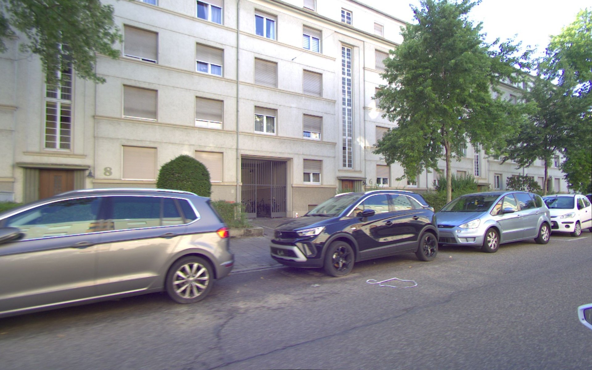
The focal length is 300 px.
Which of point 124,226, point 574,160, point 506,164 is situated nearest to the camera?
point 124,226

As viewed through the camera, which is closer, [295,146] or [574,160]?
[295,146]

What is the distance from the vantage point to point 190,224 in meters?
4.38

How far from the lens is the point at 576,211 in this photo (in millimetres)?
11446

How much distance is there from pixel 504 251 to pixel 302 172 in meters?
14.7

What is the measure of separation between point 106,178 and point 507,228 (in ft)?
54.3

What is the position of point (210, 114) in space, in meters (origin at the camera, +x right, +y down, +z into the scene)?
(-5.13, -4.09, 17.81)

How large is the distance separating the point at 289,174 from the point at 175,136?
742cm

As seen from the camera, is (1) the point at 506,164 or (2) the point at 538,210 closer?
(2) the point at 538,210

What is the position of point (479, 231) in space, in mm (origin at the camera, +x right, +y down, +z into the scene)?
(4699, 1110, 7880)

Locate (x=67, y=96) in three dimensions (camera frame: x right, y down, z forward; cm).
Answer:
(-1216, -458, 1602)

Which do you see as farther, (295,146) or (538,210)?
(295,146)

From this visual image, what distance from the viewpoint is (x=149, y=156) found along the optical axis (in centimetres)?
1607

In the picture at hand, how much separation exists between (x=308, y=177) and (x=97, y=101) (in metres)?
12.7

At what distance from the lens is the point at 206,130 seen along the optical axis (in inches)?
685

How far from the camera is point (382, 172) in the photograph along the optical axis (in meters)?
24.8

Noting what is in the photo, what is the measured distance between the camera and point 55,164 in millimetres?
13872

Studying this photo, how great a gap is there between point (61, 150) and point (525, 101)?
19.7 metres

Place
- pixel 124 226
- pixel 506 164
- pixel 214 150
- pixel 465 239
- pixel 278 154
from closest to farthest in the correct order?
pixel 124 226
pixel 465 239
pixel 214 150
pixel 278 154
pixel 506 164

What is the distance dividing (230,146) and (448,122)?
38.4 feet

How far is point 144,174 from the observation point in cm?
1593

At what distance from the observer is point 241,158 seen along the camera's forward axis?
22.7 metres

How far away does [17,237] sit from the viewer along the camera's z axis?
3349 millimetres
